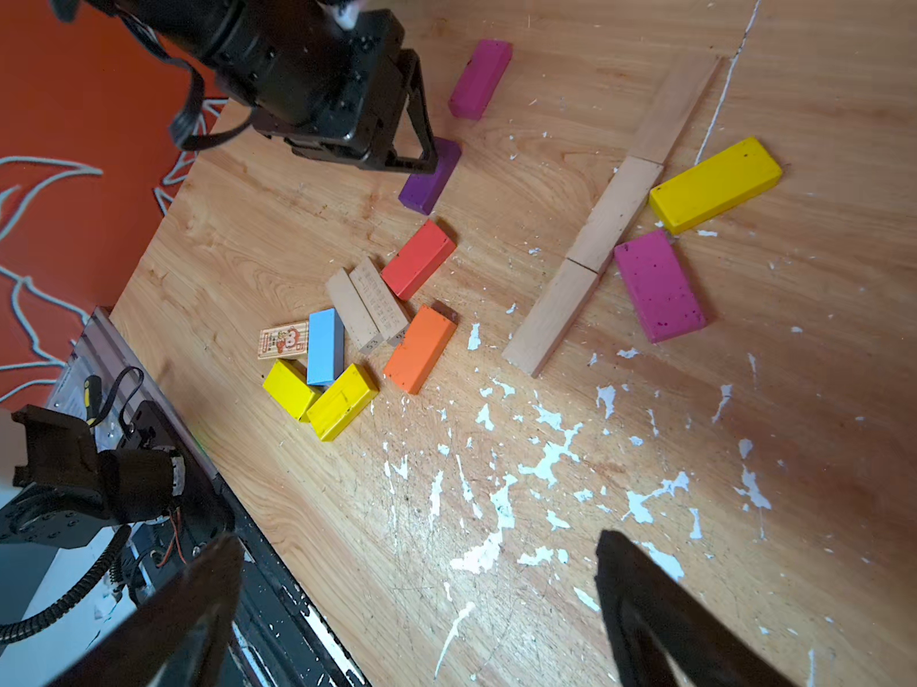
Query: Sliding the red block at x=429, y=247 away from the magenta block at x=666, y=306? Push it left or right, as the camera sees it?
Result: left
Query: If I stand where the camera is, which way do I move my hand to go from the magenta block at x=666, y=306 to the purple block at x=422, y=189, right or left?
Result: left
Query: Suppose an object were set at the exact midpoint of the yellow block at x=743, y=170 and the red block at x=429, y=247. Would it show up left of the yellow block at x=743, y=170 in the image?
Result: yes
Query: If a detector's box for the yellow block at x=743, y=170 landed squarely on the purple block at x=422, y=189, is the box displaced to the left or right of where it belongs?
Result: left
